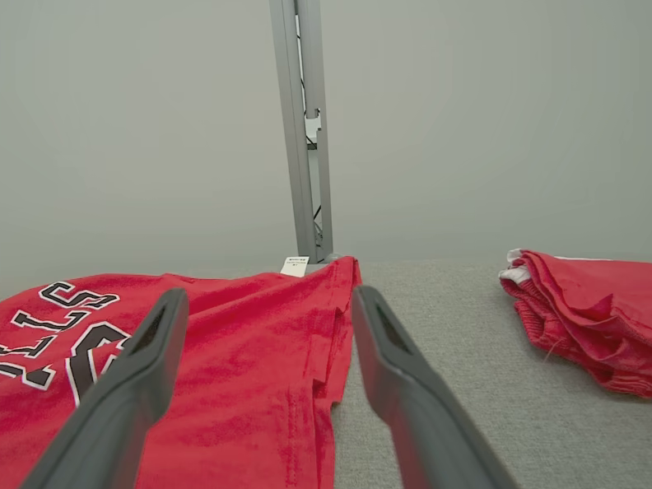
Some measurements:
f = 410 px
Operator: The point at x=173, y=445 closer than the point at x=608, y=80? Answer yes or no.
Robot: yes
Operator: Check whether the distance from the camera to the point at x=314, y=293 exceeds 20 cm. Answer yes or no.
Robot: yes
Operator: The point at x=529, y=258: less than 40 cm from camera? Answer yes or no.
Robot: yes
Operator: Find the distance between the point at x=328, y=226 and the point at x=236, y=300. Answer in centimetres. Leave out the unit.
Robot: 44.1
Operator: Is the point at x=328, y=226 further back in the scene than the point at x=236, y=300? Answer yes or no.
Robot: yes
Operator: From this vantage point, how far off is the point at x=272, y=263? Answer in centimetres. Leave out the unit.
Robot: 78.3
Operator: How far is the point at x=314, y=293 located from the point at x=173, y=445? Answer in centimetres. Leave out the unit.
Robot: 18.7
